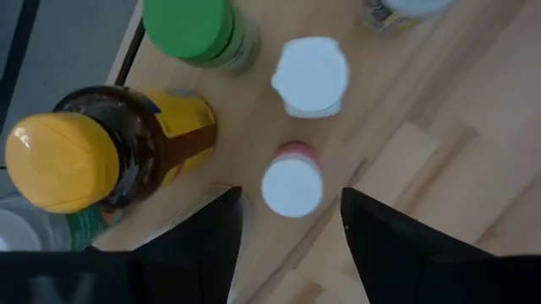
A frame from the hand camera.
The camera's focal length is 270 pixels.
| the white bottle at (36, 230) lateral offset from jaws | left: 17.0 cm |
| the white bottle at (36, 230) depth estimate | 18.4 cm |
